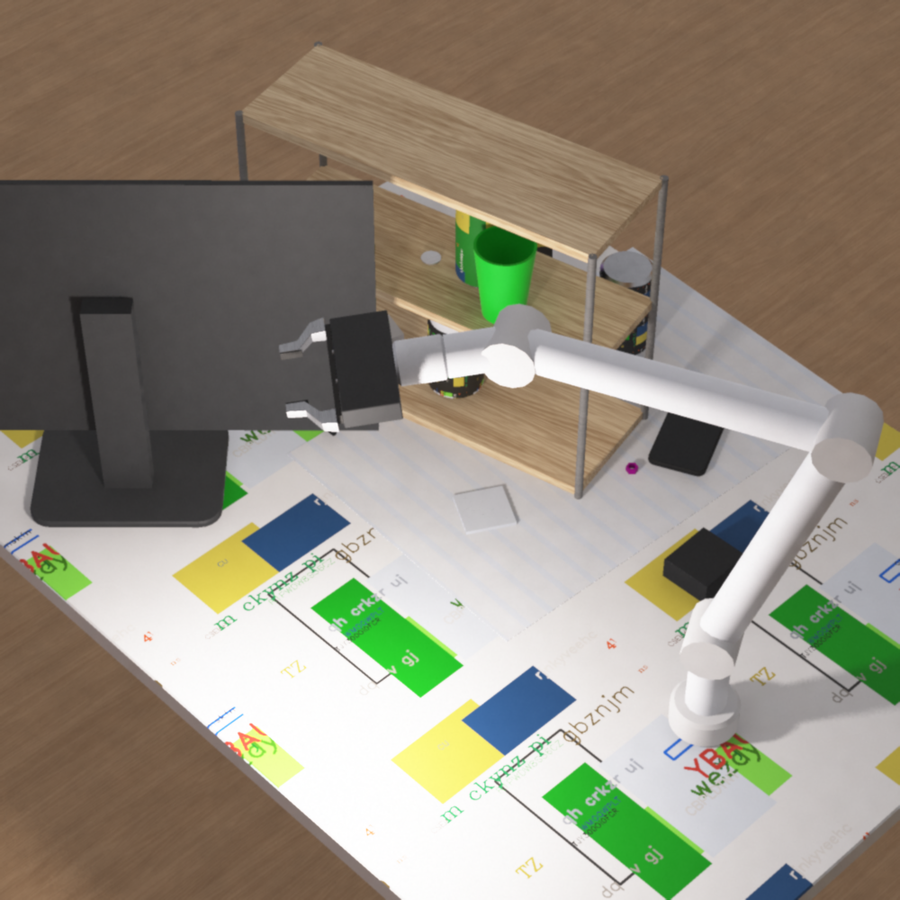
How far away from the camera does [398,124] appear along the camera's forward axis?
105.60 inches

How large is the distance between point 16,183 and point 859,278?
75.83 inches

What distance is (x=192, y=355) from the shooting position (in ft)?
8.740

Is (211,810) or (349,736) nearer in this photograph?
(349,736)

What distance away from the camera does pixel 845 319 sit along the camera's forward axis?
13.039 feet

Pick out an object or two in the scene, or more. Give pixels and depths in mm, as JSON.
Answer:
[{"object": "monitor", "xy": [167, 331], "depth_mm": 2639}, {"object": "box", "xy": [701, 564], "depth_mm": 2670}]

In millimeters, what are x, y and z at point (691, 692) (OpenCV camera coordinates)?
(251, 252, 2498)

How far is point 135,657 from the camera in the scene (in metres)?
2.611

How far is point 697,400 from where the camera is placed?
2.261m

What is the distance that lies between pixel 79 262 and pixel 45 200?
0.293 feet

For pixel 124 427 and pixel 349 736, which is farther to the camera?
pixel 124 427

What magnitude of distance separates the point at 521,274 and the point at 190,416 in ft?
1.353

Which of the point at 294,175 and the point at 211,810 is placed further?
the point at 294,175

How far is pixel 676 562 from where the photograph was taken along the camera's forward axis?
267.1 centimetres

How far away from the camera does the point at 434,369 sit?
93.00 inches

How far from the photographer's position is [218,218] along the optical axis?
2525 mm

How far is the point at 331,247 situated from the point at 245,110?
0.245 metres

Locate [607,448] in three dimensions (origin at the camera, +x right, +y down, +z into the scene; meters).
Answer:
(0.185, -0.002, 2.821)
